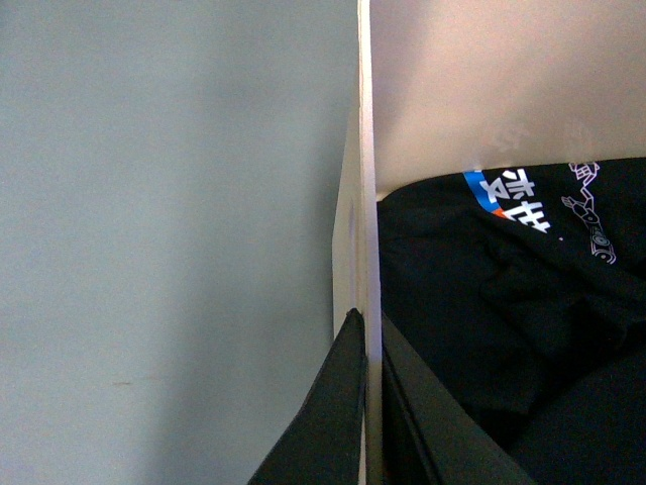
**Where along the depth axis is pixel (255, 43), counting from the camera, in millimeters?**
464 millimeters

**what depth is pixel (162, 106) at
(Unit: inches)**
17.5 inches

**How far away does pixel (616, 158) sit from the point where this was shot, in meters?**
0.301 meters

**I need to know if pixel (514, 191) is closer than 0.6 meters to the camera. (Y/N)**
Y

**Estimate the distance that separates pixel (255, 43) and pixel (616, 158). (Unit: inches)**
14.9 inches

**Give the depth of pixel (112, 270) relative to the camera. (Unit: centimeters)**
38.7 centimeters

